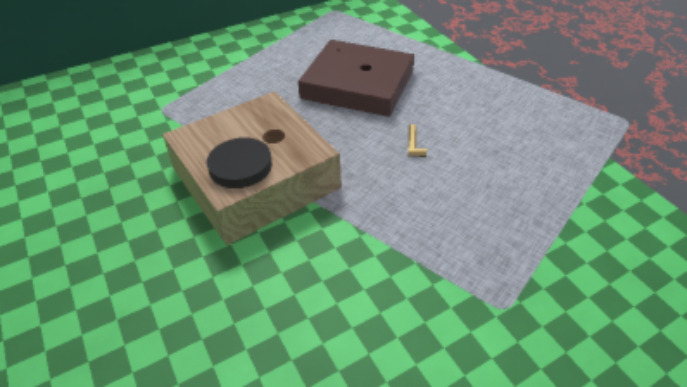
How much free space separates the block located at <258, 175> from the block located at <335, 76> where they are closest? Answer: 0.048 metres
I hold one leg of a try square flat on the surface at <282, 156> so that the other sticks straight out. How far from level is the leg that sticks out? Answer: 89°
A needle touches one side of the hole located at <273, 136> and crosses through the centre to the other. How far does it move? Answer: 0.021 metres
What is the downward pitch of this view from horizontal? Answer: 45°
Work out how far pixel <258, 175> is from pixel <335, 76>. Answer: 0.193 metres
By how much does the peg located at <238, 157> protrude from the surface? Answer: 0.010 metres
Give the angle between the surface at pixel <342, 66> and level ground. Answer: 0°
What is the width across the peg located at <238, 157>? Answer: 0.053 metres
